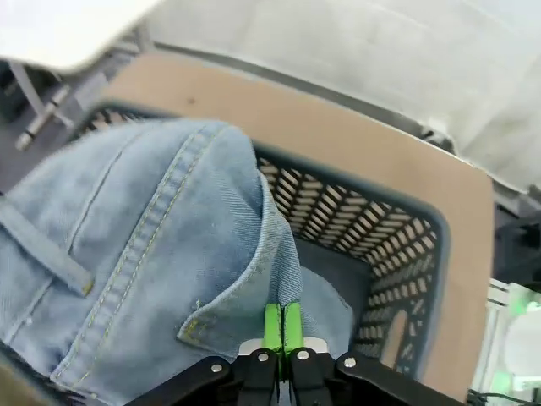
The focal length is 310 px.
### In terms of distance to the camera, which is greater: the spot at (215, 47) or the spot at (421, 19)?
the spot at (215, 47)

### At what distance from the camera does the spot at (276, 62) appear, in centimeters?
101.1 centimeters

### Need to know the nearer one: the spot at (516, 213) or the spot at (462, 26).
the spot at (462, 26)

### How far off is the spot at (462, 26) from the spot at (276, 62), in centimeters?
64.3 centimeters

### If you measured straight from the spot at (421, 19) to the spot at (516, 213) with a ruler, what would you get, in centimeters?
104.0 centimeters

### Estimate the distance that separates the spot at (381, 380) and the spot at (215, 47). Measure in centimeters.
117.4 centimeters

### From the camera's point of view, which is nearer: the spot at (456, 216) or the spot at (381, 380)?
the spot at (381, 380)

